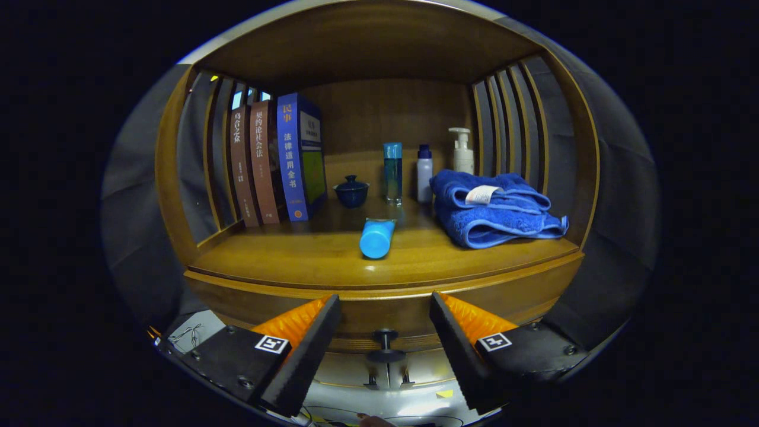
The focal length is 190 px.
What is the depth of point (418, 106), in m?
0.390
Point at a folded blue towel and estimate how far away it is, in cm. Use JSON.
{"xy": [495, 214], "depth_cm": 18.6}
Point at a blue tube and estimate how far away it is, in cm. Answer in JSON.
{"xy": [377, 237], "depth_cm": 18.4}
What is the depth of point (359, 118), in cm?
39.8
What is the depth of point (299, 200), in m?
0.318
